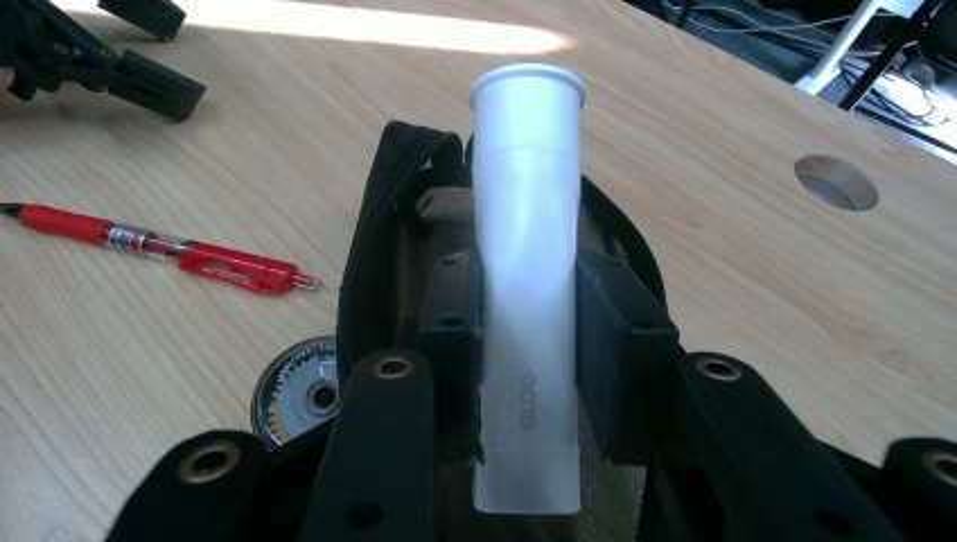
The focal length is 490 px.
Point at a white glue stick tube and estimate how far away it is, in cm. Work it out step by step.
Pixel: (527, 95)
Opposite edges: (528, 64), (528, 513)
Size in pixels = 513 - 64 = 449 px
True size ≈ 9.6 cm
Distance from the camera = focal length * true size / size in pixels = 490 * 9.6 / 449 = 10.5 cm
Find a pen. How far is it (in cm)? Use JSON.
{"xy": [265, 276], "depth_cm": 20.8}
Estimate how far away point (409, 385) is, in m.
0.069
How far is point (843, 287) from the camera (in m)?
0.248
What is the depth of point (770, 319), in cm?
23.2
